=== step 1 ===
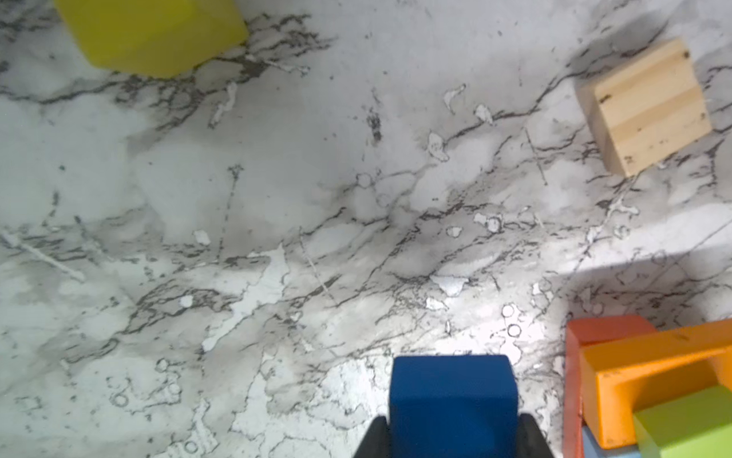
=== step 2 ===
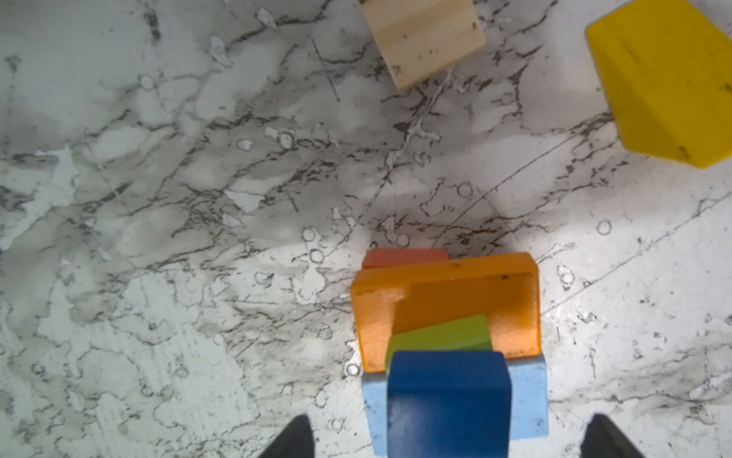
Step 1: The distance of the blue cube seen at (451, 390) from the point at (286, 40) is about 4.2 inches.
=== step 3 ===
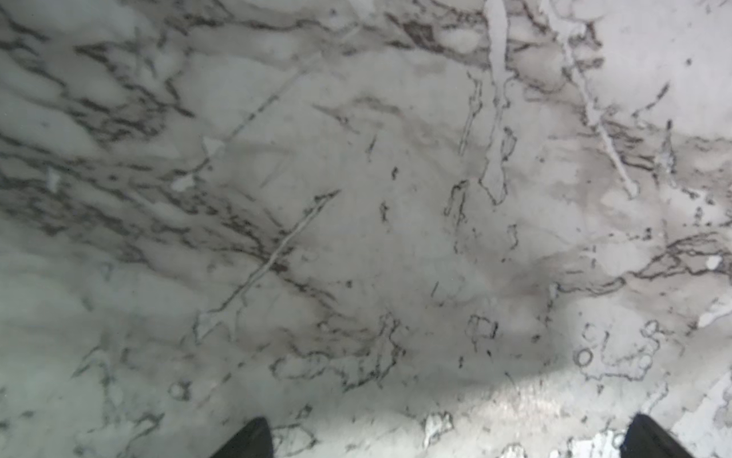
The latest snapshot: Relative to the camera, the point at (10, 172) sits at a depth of 3.8 inches.
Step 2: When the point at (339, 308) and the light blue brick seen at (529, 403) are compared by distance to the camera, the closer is the light blue brick seen at (529, 403).
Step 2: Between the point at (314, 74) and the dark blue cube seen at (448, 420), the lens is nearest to the dark blue cube seen at (448, 420).
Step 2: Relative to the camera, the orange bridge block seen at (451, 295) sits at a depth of 4.5 inches.
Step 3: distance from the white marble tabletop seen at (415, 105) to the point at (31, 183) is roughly 3.2 inches
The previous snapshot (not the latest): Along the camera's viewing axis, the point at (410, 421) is 3.6 inches out.
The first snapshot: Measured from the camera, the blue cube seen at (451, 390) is 3.4 inches away.
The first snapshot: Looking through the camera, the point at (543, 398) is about 5.7 inches away.
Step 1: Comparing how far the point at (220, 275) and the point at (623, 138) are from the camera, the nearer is the point at (623, 138).
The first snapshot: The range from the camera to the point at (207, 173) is 5.6 inches.
